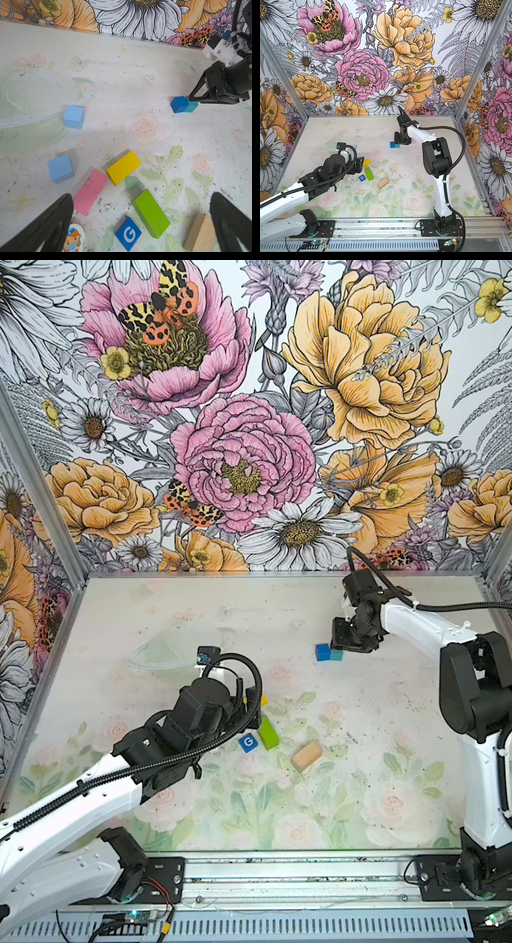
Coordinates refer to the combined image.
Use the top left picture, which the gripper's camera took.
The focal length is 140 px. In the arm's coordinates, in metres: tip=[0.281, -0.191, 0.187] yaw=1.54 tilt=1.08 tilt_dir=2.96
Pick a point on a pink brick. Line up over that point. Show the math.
Pink brick: at (91, 191)
Where the gripper would land: (113, 215)
Error right in the picture ≈ -0.040 m
Error up in the picture ≈ 0.031 m
Picture right, in the arm's axes = (cos(yaw), sin(yaw)) = (cos(1.54), sin(1.54)) = (0.031, 1.000)
Picture up, in the arm's axes = (-sin(yaw), cos(yaw)) = (-1.000, 0.031)
Move = error right · picture right + error up · picture up = -0.040 · (0.031, 1.000) + 0.031 · (-1.000, 0.031) = (-0.032, -0.039) m
New position = tip + move = (0.281, -0.191) + (-0.032, -0.039) = (0.249, -0.230) m
Distance to move = √((-0.032)² + (-0.039)²) = 0.050 m
Already lined up (within 0.02 m)? 0.050 ≥ 0.02, so no
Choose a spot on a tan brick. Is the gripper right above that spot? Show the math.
Tan brick: at (200, 233)
Where the gripper would land: (113, 215)
Error right in the picture ≈ 0.139 m
Error up in the picture ≈ -0.024 m
Picture right, in the arm's axes = (cos(yaw), sin(yaw)) = (cos(1.54), sin(1.54)) = (0.031, 1.000)
Picture up, in the arm's axes = (-sin(yaw), cos(yaw)) = (-1.000, 0.031)
Move = error right · picture right + error up · picture up = 0.139 · (0.031, 1.000) + (-0.024) · (-1.000, 0.031) = (0.028, 0.138) m
New position = tip + move = (0.281, -0.191) + (0.028, 0.138) = (0.309, -0.053) m
Distance to move = √(0.028² + 0.138²) = 0.141 m
Lined up (within 0.02 m)? 0.141 ≥ 0.02, so no
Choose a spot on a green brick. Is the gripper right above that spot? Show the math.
Green brick: at (151, 213)
Where the gripper would land: (113, 215)
Error right in the picture ≈ 0.056 m
Error up in the picture ≈ 0.002 m
Picture right, in the arm's axes = (cos(yaw), sin(yaw)) = (cos(1.54), sin(1.54)) = (0.031, 1.000)
Picture up, in the arm's axes = (-sin(yaw), cos(yaw)) = (-1.000, 0.031)
Move = error right · picture right + error up · picture up = 0.056 · (0.031, 1.000) + 0.002 · (-1.000, 0.031) = (0.000, 0.056) m
New position = tip + move = (0.281, -0.191) + (0.000, 0.056) = (0.281, -0.135) m
Distance to move = √(0.000² + 0.056²) = 0.056 m
Lined up (within 0.02 m)? 0.056 ≥ 0.02, so no
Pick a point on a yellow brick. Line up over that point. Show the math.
Yellow brick: at (123, 167)
Where the gripper would land: (113, 215)
Error right in the picture ≈ 0.010 m
Error up in the picture ≈ 0.070 m
Picture right, in the arm's axes = (cos(yaw), sin(yaw)) = (cos(1.54), sin(1.54)) = (0.031, 1.000)
Picture up, in the arm's axes = (-sin(yaw), cos(yaw)) = (-1.000, 0.031)
Move = error right · picture right + error up · picture up = 0.010 · (0.031, 1.000) + 0.070 · (-1.000, 0.031) = (-0.070, 0.012) m
New position = tip + move = (0.281, -0.191) + (-0.070, 0.012) = (0.211, -0.179) m
Distance to move = √((-0.070)² + 0.012²) = 0.071 m
Already lined up (within 0.02 m)? 0.071 ≥ 0.02, so no
